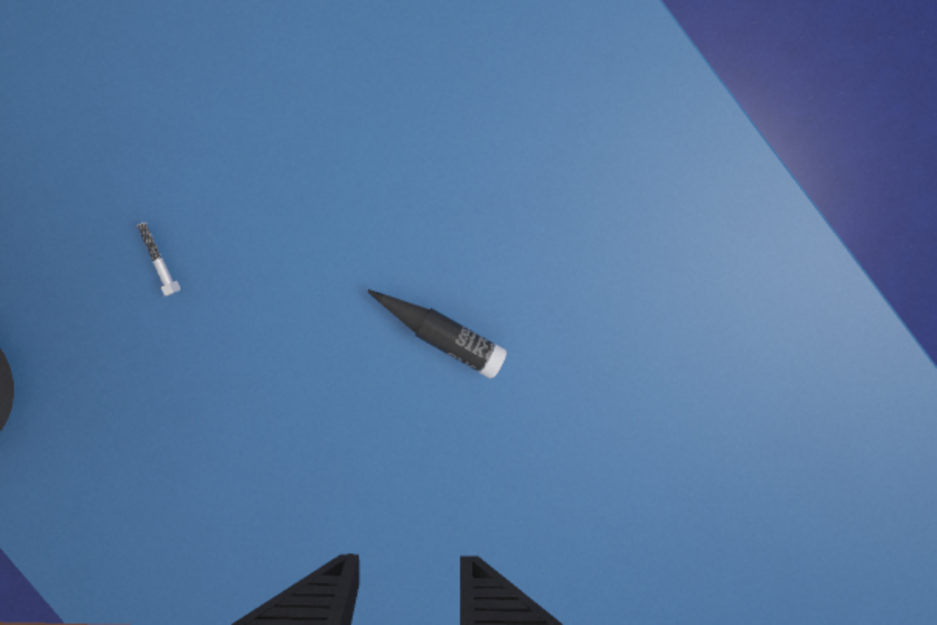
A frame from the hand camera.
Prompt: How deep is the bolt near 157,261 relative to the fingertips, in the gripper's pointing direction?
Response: 0.25 m

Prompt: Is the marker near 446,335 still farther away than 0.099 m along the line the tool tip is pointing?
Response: yes

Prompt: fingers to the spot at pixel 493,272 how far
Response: 0.25 m

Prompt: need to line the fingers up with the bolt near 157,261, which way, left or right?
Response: left

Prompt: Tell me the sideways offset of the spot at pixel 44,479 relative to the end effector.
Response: 0.24 m to the left

